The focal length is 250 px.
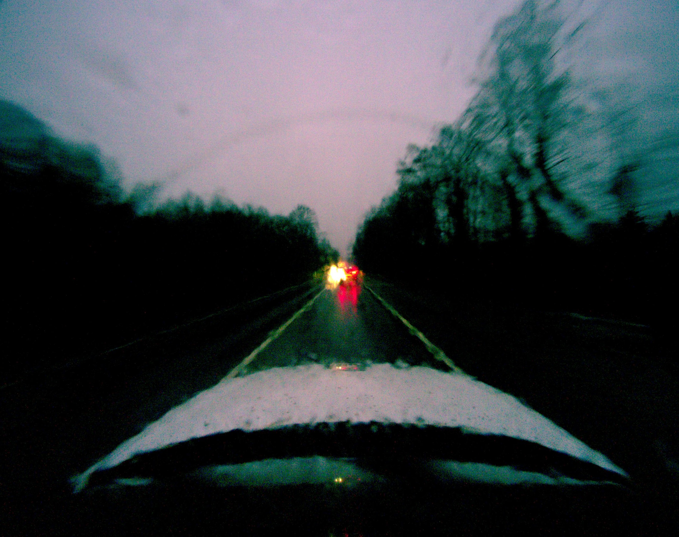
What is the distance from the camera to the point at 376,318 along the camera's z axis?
766 centimetres

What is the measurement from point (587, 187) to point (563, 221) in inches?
129

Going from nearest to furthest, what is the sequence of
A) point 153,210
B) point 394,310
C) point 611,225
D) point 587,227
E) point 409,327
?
1. point 409,327
2. point 394,310
3. point 611,225
4. point 587,227
5. point 153,210

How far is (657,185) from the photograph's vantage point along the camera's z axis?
13312 mm

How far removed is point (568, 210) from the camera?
12.5 metres

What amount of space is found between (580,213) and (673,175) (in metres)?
5.92

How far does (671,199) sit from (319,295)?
1852 cm

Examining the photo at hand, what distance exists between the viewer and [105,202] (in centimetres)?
1529

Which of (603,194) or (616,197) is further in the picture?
(616,197)

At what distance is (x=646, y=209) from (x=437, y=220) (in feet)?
55.2

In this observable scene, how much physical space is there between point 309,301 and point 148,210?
2007 cm

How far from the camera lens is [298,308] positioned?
28.9 feet

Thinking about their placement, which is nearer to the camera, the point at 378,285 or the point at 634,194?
the point at 634,194

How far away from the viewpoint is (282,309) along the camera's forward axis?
1001 cm

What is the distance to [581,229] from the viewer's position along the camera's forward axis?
42.2 feet

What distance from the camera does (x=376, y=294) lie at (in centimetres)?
1448

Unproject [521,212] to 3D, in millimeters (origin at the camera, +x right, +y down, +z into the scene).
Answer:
(10522, -3202, 15044)

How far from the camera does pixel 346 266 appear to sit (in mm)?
23982

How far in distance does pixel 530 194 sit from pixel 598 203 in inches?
119

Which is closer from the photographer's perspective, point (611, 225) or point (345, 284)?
point (611, 225)

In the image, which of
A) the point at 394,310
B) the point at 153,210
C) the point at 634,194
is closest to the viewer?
the point at 394,310

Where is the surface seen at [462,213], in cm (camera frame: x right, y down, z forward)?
(1088, -487, 2346)

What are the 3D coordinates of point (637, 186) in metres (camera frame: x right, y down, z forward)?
(15.96, -4.32, 13.81)
